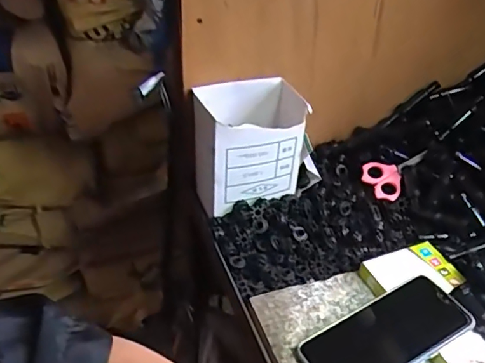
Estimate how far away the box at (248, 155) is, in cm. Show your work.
Opposite edges: (224, 82), (224, 215)
Physical span ~ 16.4 cm
Span in the image = 215 - 82 = 133 px
Focal length ~ 490 px
Distance from the camera = focal length * physical span / span in the image = 490 * 16.4 / 133 = 60.4 cm
